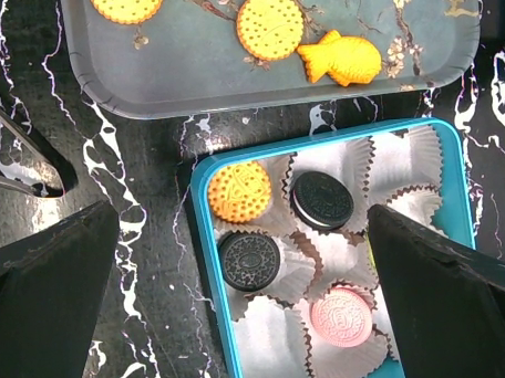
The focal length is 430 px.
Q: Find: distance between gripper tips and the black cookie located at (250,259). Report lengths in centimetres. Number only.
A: 17
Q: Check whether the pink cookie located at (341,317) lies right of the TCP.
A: Yes.
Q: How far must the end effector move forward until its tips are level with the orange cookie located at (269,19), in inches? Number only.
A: 7
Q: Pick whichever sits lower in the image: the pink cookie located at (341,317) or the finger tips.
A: The pink cookie located at (341,317).
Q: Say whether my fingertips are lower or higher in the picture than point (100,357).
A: Higher.
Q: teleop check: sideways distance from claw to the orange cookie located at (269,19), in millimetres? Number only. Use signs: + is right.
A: 14
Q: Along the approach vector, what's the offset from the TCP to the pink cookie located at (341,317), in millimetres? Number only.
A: 36
